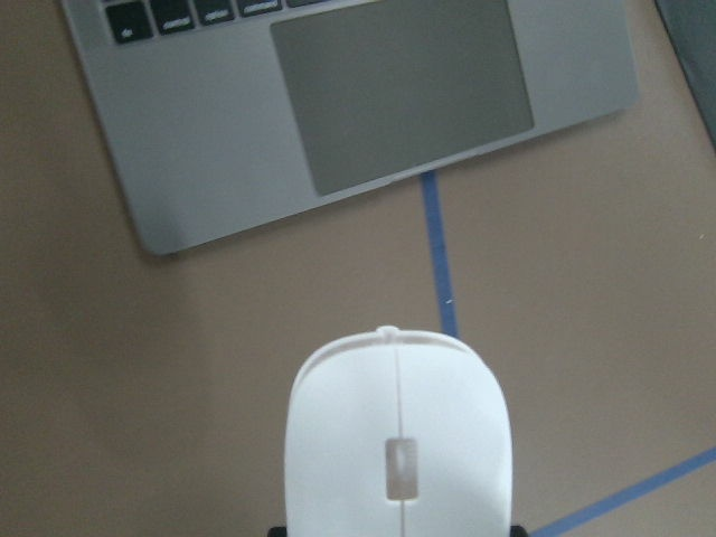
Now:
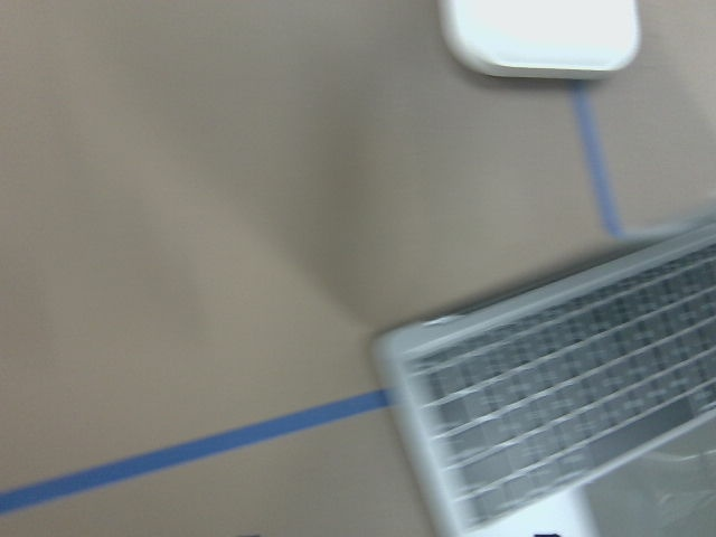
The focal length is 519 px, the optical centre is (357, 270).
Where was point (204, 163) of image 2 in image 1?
out of view
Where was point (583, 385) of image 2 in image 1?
out of view
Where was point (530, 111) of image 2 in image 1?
out of view
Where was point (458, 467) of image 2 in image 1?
out of view
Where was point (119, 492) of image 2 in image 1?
out of view
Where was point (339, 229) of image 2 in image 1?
out of view
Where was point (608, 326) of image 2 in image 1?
out of view
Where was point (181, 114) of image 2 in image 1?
out of view
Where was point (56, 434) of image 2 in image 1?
out of view
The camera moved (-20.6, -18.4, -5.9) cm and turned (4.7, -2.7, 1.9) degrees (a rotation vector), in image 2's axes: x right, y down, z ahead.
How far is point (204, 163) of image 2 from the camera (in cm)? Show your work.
In image 1: out of view, so can't triangulate
Depth ≈ 27.2 cm
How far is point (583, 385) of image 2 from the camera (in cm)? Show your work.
In image 1: out of view, so can't triangulate
Depth ≈ 31.5 cm
